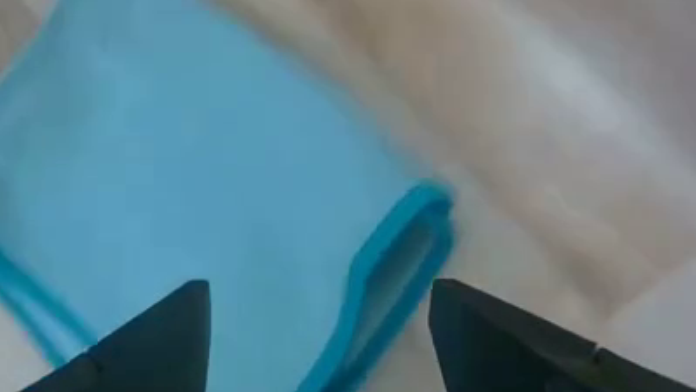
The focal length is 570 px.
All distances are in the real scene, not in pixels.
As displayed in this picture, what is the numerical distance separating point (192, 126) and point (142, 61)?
3.7 centimetres

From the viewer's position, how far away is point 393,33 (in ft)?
0.629

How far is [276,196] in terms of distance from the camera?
19.4 cm

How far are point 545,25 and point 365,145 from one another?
6.4cm

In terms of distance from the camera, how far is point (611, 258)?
0.169 metres

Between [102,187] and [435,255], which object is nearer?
[435,255]

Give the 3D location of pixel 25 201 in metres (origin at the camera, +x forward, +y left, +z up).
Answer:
(0.220, 0.135, -0.002)

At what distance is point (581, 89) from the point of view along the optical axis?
6.93 inches

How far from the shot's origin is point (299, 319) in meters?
0.187

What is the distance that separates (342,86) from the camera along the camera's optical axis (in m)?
0.194

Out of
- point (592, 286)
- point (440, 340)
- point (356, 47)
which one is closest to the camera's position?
point (440, 340)

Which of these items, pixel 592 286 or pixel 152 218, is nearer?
pixel 592 286

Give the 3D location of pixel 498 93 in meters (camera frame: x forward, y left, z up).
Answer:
(0.181, -0.045, 0.031)

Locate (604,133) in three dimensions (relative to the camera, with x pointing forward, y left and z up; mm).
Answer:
(173, -72, 18)

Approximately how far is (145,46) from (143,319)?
0.163m

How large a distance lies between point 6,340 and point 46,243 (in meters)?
0.045

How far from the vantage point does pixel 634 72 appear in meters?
0.173

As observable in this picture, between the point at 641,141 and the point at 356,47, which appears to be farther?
the point at 356,47

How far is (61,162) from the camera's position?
0.218 metres

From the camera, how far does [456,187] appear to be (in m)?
0.181

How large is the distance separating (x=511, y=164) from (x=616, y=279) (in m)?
0.042

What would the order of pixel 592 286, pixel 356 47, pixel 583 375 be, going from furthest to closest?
pixel 356 47 → pixel 592 286 → pixel 583 375

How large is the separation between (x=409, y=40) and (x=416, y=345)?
97mm
